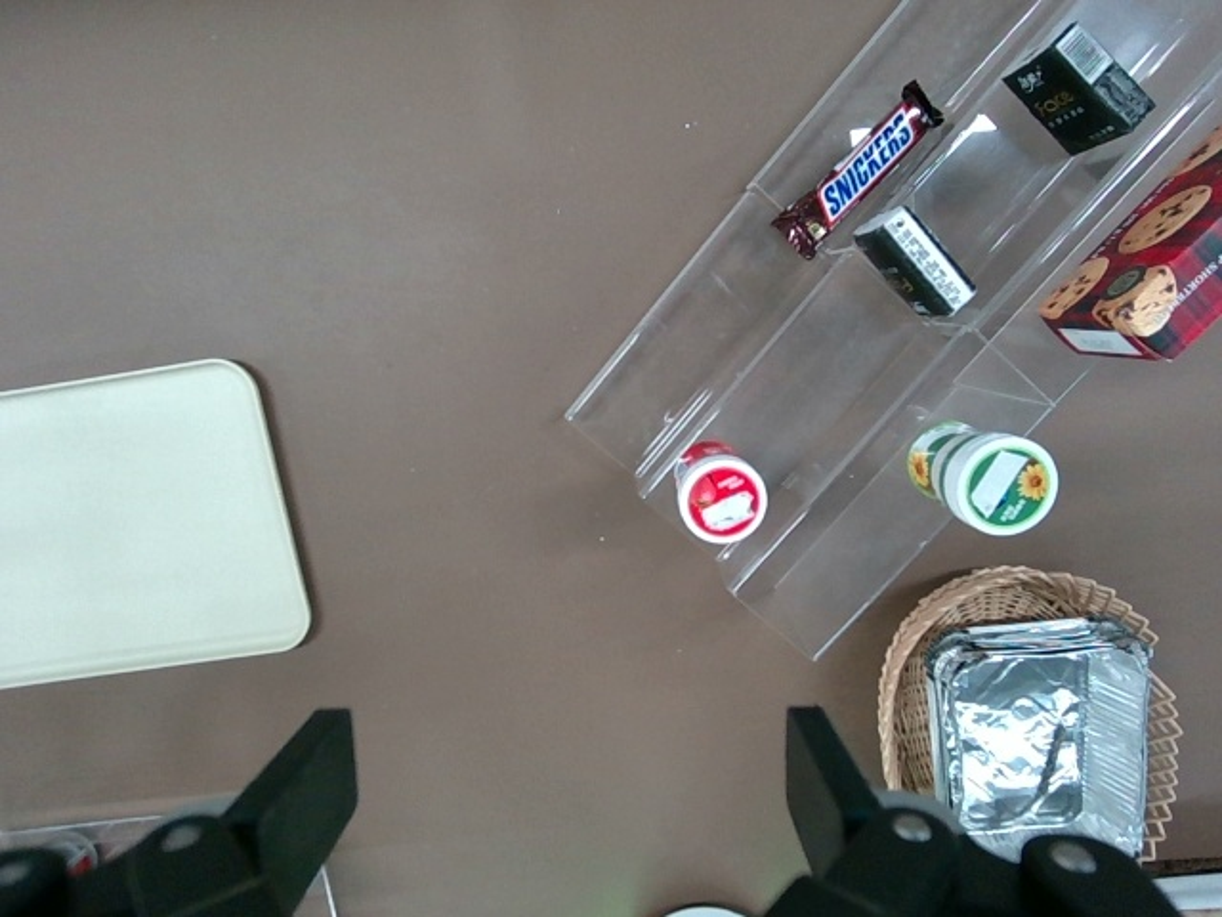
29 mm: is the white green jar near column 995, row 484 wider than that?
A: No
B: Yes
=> B
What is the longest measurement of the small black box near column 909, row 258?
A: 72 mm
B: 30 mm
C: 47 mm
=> A
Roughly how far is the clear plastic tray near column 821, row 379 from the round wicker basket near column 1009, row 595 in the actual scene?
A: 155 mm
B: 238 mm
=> B
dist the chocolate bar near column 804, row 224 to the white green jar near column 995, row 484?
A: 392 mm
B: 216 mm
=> B
